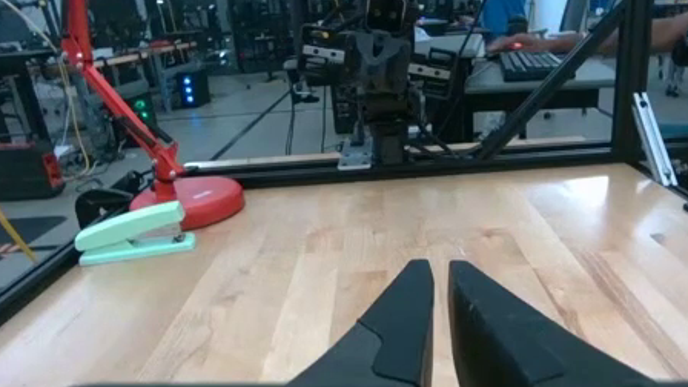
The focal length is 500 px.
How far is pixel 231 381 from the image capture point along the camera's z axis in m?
0.37

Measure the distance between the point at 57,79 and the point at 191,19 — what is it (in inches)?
57.31

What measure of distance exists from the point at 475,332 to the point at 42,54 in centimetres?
436.6

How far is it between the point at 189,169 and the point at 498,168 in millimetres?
508

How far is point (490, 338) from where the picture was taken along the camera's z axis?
71 millimetres

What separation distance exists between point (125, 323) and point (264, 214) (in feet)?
0.83

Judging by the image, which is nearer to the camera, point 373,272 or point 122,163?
point 373,272

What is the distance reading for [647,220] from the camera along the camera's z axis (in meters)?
0.53

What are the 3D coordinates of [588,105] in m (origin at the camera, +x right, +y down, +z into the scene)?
(0.517, -0.187, 1.000)

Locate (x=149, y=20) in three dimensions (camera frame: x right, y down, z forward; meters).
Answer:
(-1.817, -1.631, 4.898)

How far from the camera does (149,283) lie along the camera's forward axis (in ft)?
1.74

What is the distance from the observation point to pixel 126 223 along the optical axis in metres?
0.58

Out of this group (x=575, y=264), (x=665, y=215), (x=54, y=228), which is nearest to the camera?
(x=575, y=264)

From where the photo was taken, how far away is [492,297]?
83mm

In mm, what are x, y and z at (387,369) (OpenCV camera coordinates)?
(6, 22, 61)

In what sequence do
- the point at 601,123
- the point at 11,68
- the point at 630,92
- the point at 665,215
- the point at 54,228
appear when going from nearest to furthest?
the point at 665,215 → the point at 630,92 → the point at 601,123 → the point at 54,228 → the point at 11,68

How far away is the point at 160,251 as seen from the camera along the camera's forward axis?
59.2cm

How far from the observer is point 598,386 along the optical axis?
54 millimetres

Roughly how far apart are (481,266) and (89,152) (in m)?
4.00

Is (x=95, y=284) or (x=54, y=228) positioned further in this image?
(x=54, y=228)

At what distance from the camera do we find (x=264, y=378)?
36.6 cm

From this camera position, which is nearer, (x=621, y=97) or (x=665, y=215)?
(x=665, y=215)

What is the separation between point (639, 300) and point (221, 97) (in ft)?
16.12
